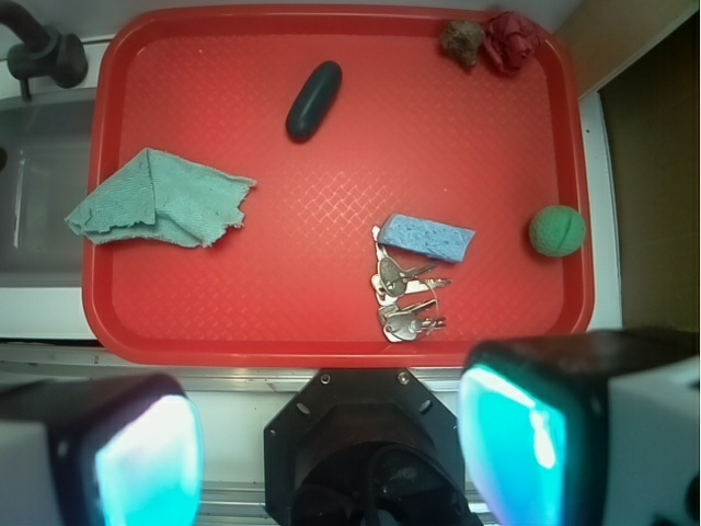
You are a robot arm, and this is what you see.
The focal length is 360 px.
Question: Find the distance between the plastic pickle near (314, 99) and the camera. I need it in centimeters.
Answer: 27.8 cm

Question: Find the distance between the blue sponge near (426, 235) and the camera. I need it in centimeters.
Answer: 27.0 cm

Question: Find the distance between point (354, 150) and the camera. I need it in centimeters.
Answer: 29.1 cm

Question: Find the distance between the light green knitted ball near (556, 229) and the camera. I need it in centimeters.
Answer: 26.1 cm

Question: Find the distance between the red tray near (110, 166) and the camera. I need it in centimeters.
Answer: 28.3 cm

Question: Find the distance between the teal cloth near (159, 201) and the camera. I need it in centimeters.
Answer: 27.5 cm

